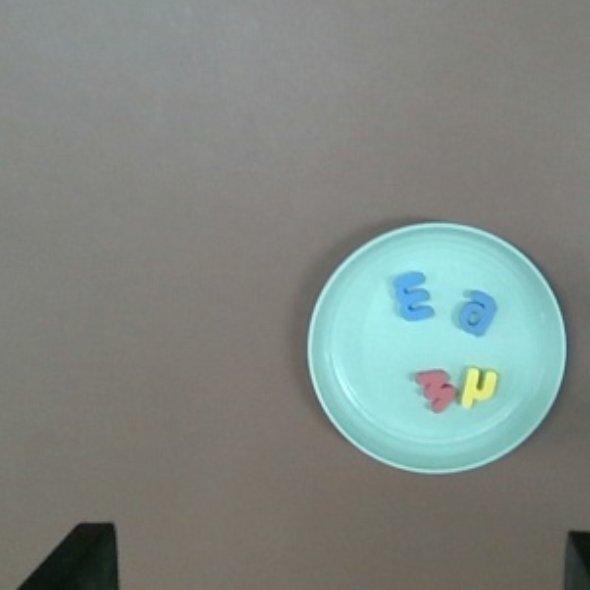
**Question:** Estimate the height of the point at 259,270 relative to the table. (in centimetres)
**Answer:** 0.0

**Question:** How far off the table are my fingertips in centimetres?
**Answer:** 44.7

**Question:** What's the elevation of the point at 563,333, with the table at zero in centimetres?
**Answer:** 3.0

